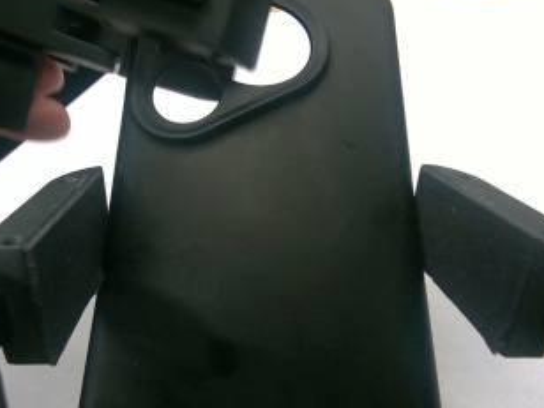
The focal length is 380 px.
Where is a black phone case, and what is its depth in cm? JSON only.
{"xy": [262, 309], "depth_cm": 8.1}
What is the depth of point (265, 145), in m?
0.093
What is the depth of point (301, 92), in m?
0.098
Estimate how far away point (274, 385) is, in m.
0.078
